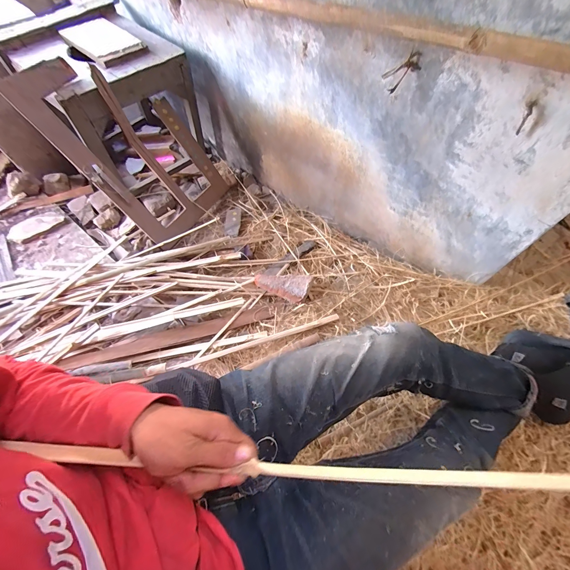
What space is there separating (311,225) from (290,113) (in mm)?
373

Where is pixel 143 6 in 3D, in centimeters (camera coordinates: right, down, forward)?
(-51.4, -101.1, 101.2)

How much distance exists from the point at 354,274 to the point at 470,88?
1.794ft

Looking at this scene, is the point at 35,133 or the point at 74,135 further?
the point at 35,133

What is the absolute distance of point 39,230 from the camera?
108.1 cm

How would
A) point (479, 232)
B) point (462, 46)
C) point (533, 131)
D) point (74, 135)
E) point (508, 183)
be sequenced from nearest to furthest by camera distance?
point (462, 46) → point (533, 131) → point (508, 183) → point (479, 232) → point (74, 135)

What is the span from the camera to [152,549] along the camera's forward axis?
12.06 inches

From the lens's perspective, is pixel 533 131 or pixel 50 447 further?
pixel 533 131

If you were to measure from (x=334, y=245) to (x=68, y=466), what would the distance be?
0.899 m

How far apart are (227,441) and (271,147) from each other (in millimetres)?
1012

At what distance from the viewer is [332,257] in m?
0.986

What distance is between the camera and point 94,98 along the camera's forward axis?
0.844 meters

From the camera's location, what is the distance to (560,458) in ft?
2.137

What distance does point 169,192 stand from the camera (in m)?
1.141

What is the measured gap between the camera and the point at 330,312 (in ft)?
2.884

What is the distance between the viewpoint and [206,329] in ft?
2.831

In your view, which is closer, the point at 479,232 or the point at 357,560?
the point at 357,560

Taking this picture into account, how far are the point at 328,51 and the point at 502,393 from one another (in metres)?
0.877

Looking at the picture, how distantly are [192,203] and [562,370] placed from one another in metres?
1.234

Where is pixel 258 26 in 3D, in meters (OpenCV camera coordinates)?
(-0.070, -0.683, 0.738)

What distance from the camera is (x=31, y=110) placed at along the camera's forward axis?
83.5 cm

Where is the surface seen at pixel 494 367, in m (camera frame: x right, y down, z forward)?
(0.448, 0.177, 0.596)

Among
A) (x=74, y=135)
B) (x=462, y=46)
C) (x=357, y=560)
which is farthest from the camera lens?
(x=74, y=135)
